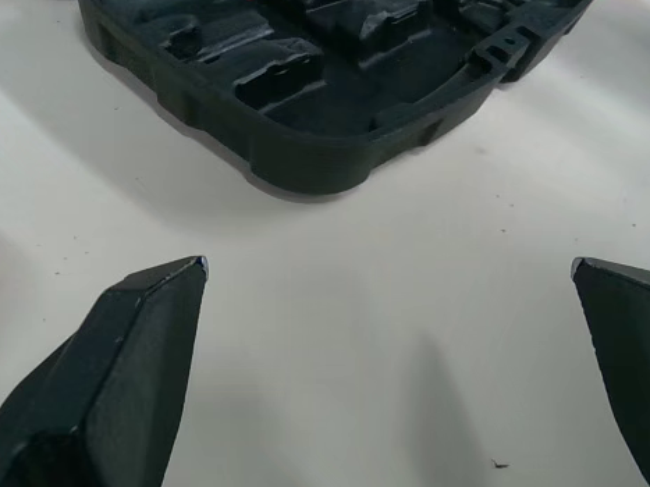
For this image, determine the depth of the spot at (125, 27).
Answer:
Roughly 172 mm
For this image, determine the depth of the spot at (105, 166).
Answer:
Roughly 168 mm
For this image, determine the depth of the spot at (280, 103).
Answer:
Roughly 194 mm
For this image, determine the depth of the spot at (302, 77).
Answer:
Roughly 199 mm
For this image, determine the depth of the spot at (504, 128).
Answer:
Roughly 225 mm
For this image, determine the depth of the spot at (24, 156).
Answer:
Roughly 165 mm
